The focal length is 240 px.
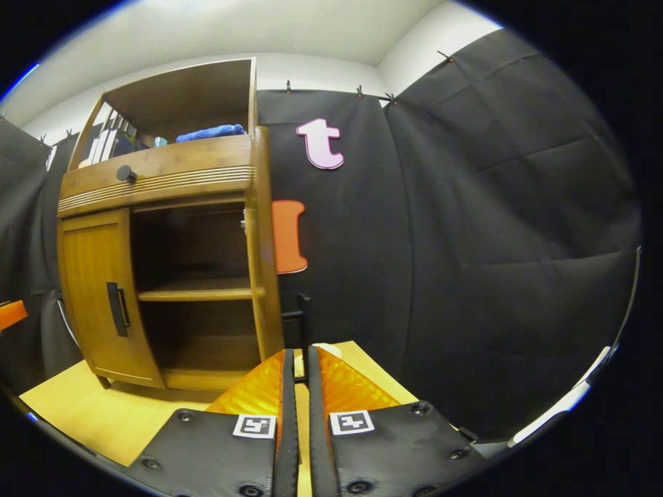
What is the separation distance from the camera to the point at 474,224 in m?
0.812

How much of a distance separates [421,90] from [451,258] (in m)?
0.979

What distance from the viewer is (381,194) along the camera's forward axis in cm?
103.6

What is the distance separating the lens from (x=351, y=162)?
3.332 ft

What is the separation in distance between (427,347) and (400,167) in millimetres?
984

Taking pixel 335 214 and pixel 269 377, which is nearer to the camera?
pixel 269 377

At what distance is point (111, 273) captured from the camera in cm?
36.5

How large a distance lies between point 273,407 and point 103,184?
0.647m

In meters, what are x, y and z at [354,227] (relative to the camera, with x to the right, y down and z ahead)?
(0.100, -0.101, 1.008)

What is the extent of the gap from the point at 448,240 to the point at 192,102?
1.164 meters

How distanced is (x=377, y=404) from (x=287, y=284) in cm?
90.3

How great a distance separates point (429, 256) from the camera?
3.227 feet

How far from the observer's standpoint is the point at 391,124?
109.2cm

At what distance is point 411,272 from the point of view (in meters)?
1.059

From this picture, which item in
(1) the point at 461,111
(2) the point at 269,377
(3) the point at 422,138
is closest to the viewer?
(2) the point at 269,377

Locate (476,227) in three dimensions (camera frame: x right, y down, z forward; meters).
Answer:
(0.587, -0.095, 0.805)

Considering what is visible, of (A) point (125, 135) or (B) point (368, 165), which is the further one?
(B) point (368, 165)

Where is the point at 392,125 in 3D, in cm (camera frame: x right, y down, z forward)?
(36.3, -74.7, 108.4)

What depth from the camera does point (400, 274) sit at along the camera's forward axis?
103.9 centimetres

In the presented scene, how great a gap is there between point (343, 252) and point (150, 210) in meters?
0.757

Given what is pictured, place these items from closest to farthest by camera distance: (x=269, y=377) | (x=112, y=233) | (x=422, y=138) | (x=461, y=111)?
(x=269, y=377) < (x=112, y=233) < (x=461, y=111) < (x=422, y=138)

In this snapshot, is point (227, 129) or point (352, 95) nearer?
point (227, 129)

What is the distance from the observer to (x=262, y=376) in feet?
0.327
